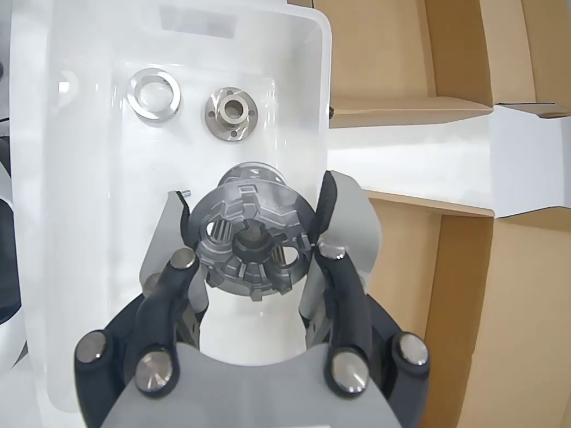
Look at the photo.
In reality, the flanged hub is 5.7 cm wide.
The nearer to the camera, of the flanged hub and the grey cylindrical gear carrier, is the grey cylindrical gear carrier.
